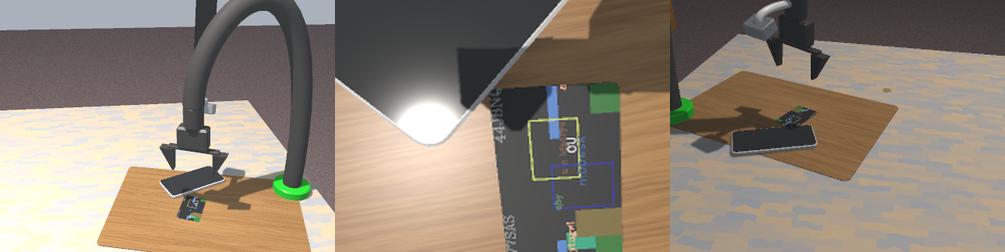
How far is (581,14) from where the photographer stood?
199 millimetres

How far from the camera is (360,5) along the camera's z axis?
0.198m

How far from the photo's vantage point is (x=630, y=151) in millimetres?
213

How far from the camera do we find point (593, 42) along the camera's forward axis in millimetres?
202

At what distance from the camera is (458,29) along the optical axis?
0.197m

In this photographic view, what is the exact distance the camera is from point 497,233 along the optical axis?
0.230 m

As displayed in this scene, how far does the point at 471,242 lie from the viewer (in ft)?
0.763

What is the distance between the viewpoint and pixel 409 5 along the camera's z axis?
196 millimetres

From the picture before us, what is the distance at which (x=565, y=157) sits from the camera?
0.708 feet

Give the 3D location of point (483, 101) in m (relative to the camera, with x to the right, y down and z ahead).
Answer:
(-0.007, -0.010, 0.213)
